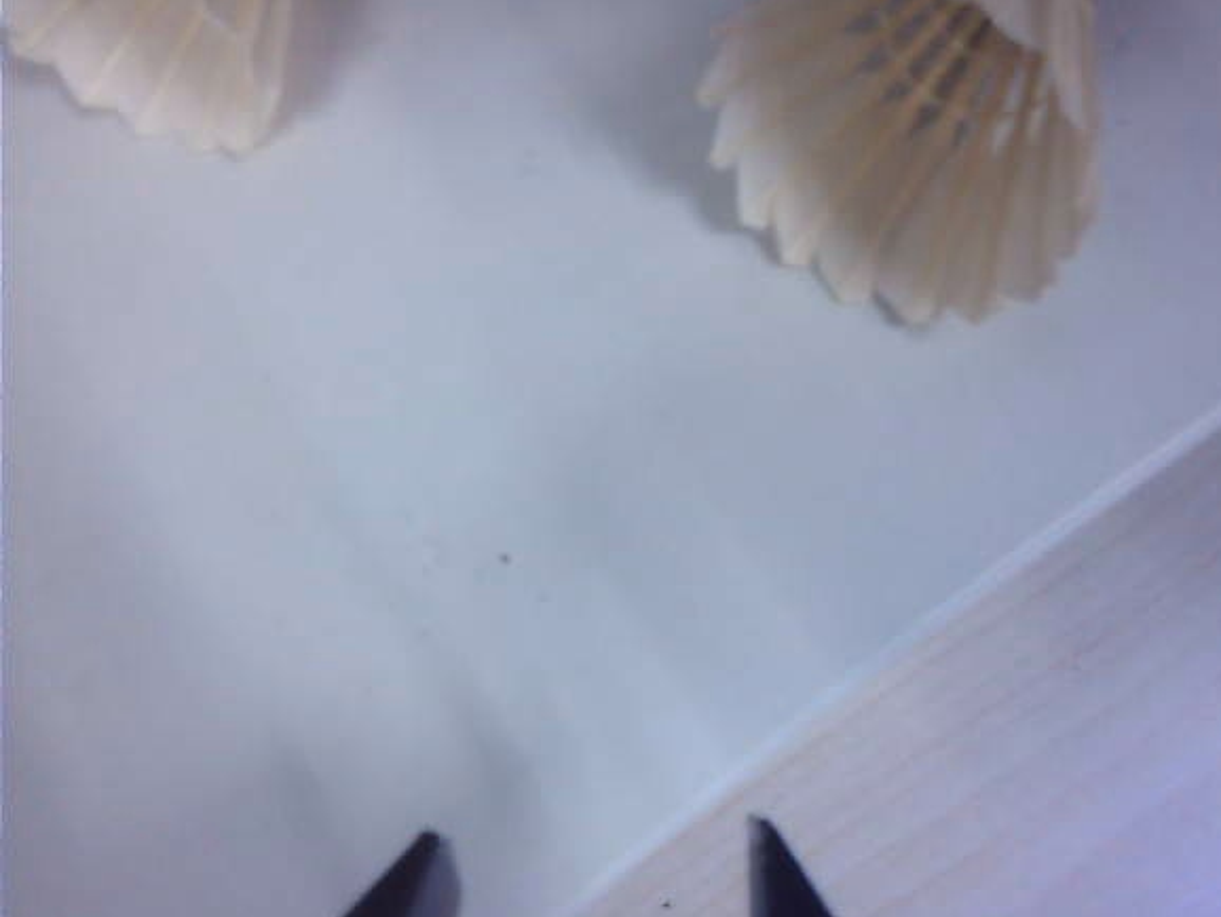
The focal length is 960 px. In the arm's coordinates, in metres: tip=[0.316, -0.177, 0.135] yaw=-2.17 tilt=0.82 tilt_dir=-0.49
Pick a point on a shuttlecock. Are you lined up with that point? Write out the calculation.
Shuttlecock: pixel (909, 102)
Going straight down, the gripper lands at: (679, 821)
Gap right in the picture ≈ 0.042 m
Gap up in the picture ≈ 0.129 m
Picture right, in the arm's axes = (cos(yaw), sin(yaw)) = (cos(-2.17), sin(-2.17)) = (-0.564, -0.826)
Picture up, in the arm's axes = (-sin(yaw), cos(yaw)) = (0.826, -0.564)
Move = gap right · picture right + gap up · picture up = 0.042 · (-0.564, -0.826) + 0.129 · (0.826, -0.564) = (0.083, -0.107) m
Goal = tip + move = (0.316, -0.177) + (0.083, -0.107) = (0.399, -0.284) m
Length of the move = √(0.083² + (-0.107)²) = 0.135 m
Lined up (within 0.02 m)? 0.135 ≥ 0.02, so no
